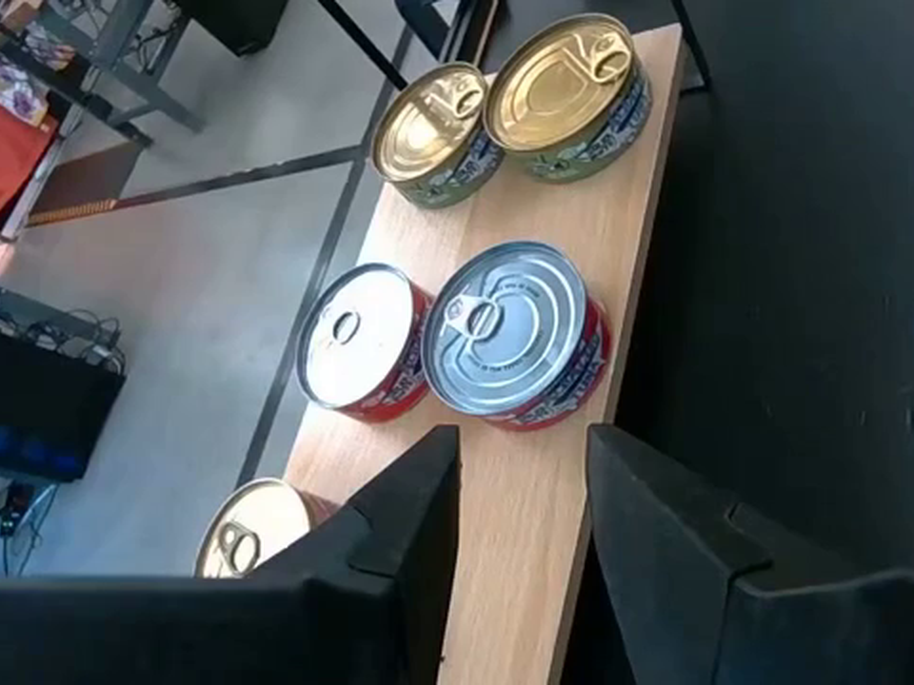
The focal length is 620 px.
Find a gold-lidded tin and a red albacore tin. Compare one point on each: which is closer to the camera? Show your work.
Gold-lidded tin: pixel (438, 158), depth ≈ 36.0 cm
Red albacore tin: pixel (358, 351), depth ≈ 32.6 cm
Comparison: 32.6 < 36.0
Answer: red albacore tin
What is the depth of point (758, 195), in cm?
32.3
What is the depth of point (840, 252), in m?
0.287
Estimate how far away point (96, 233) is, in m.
3.308
